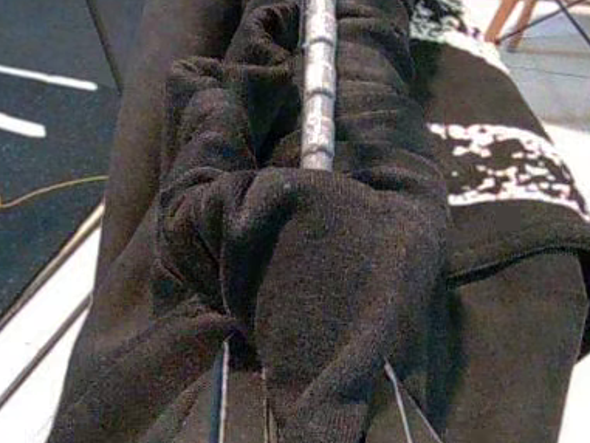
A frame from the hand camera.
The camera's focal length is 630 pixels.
> Which one is deeper in the image, the surface at column 511, row 281 or the surface at column 360, row 106?
the surface at column 511, row 281
> Which is closer to the camera if you compare the surface at column 490, row 250 and the surface at column 330, row 203?
the surface at column 330, row 203
> When you look at this photo, can you tell me which of the two, the surface at column 378, row 318 or the surface at column 112, row 291, is positioned farther away from the camera that took it?
the surface at column 112, row 291
> How far away from the viewer does the surface at column 350, row 349 sit? A rough figure will do. Don't use digits.
eight centimetres
> distance from the surface at column 112, row 291 to the surface at column 350, row 349? A rough figure will do. Don't use digits.
nine centimetres
